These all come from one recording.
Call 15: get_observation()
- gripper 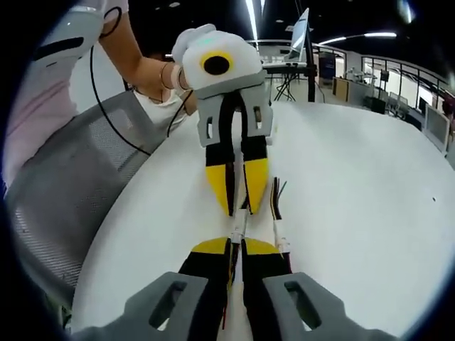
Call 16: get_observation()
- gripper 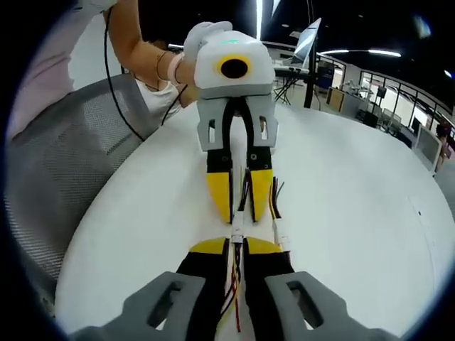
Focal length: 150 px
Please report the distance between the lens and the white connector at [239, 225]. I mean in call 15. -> About 13.4 centimetres.
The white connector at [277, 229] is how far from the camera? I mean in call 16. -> About 13.4 centimetres.
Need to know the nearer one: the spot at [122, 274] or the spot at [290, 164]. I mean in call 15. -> The spot at [122, 274].
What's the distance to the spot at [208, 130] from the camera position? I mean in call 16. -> About 15.0 centimetres.
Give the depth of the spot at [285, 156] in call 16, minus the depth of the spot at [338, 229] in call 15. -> 11.8 centimetres.
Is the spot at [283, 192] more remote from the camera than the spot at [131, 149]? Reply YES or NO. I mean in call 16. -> NO.
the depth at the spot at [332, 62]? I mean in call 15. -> About 356.2 centimetres.
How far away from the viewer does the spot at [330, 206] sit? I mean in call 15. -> About 14.4 centimetres.
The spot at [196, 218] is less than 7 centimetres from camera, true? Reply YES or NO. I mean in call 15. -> NO.
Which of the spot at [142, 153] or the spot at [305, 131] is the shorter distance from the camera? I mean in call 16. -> The spot at [142, 153].
